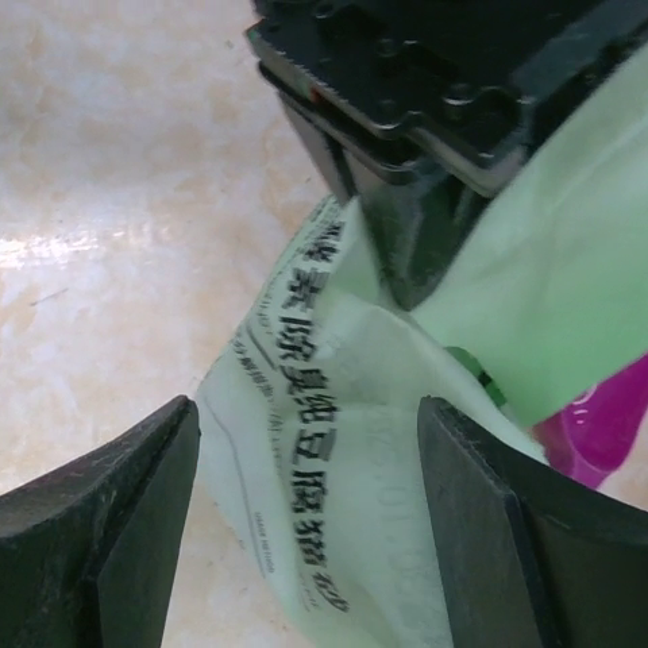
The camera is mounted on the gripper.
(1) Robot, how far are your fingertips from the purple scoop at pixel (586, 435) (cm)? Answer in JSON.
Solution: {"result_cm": 24.0}
